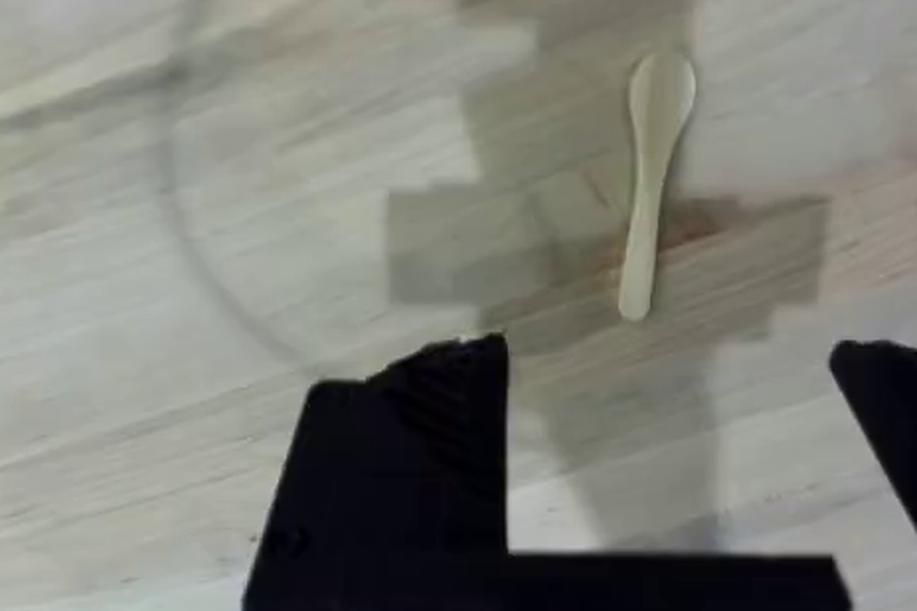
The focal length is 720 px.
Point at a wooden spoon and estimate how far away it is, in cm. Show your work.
Location: (663, 84)
Edges: (651, 300), (665, 54)
Span in the image = √((665 - 651)² + (300 - 54)²) = 246 px
Real span ≈ 10.1 cm
Distance = focal length · real span / span in the image = 720 · 10.1 / 246 = 29.6 cm
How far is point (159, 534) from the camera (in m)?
0.345
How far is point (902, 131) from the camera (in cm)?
29.4
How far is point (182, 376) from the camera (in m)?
0.319
